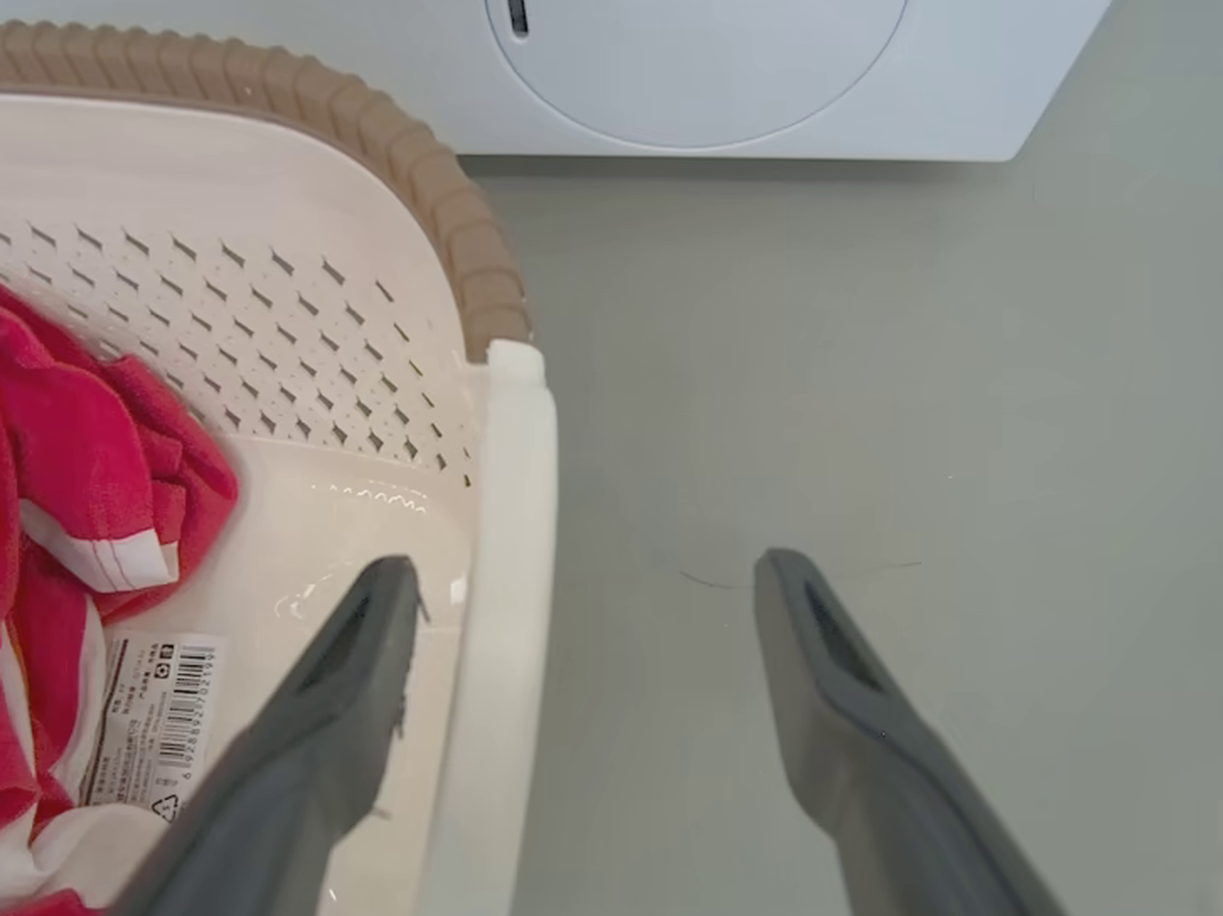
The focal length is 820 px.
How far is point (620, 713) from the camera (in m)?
0.24
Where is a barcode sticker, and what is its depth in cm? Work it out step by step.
Position in the image: (162, 665)
Edges: (105, 712), (206, 731)
Apparent size = sqrt((206 - 105)^2 + (731 - 712)^2) = 103 px
Real size ≈ 2.9 cm
Distance from the camera = focal length * real size / apparent size = 820 * 2.9 / 103 = 23.1 cm
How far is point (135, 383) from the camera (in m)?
0.23
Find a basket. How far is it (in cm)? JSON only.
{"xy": [177, 181], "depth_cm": 16.4}
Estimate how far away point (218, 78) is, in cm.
13.8
